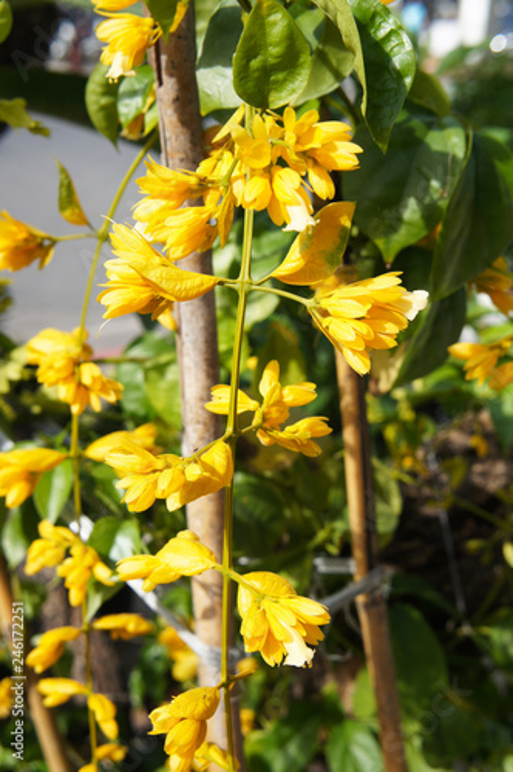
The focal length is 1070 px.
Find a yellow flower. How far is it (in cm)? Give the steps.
Location: (170, 474)
Endpoints: (119, 480), (232, 471)
Span in pixels = √((232 − 119)² + (480 − 471)²) = 113 px
Real span ≈ 5.6 cm
Distance from the camera = focal length × real span / span in pixels = 1070 × 5.6 / 113 = 53.0 cm
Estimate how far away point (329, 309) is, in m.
0.545
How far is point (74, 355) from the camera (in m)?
0.704
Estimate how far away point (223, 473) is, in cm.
53.2
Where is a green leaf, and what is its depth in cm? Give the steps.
Location: (407, 181)
Endpoints: (373, 240), (442, 119)
Span in pixels = √((442 − 373)² + (240 − 119)²) = 139 px
Real span ≈ 8.3 cm
Distance from the camera = focal length × real span / span in pixels = 1070 × 8.3 / 139 = 63.9 cm
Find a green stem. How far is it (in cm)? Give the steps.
Location: (107, 227)
Endpoints: (81, 340), (155, 132)
Span in pixels = √((155 − 81)² + (340 − 132)²) = 221 px
Real span ≈ 14.9 cm
Distance from the camera = focal length × real span / span in pixels = 1070 × 14.9 / 221 = 72.1 cm
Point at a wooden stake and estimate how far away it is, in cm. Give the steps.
Location: (195, 337)
Endpoints: (189, 10), (220, 744)
Span in pixels = √((220 − 189)² + (744 − 10)²) = 735 px
Real span ≈ 45.5 cm
Distance from the camera = focal length × real span / span in pixels = 1070 × 45.5 / 735 = 66.2 cm
